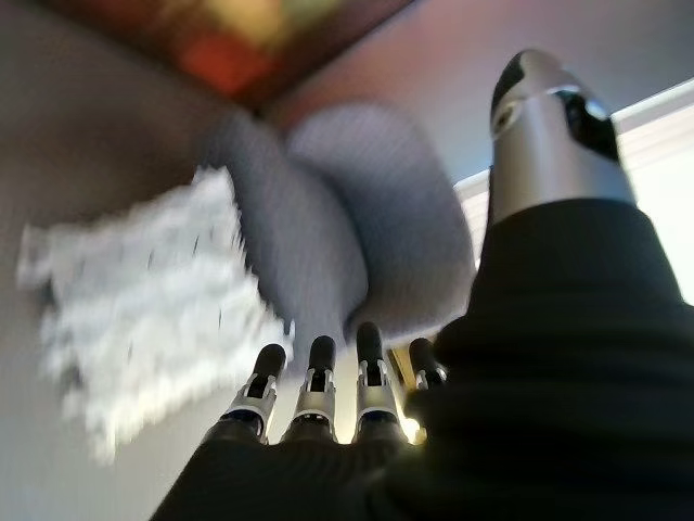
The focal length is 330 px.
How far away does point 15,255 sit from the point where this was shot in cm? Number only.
60.2
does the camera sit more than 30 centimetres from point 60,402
yep
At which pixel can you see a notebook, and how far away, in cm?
not in this picture
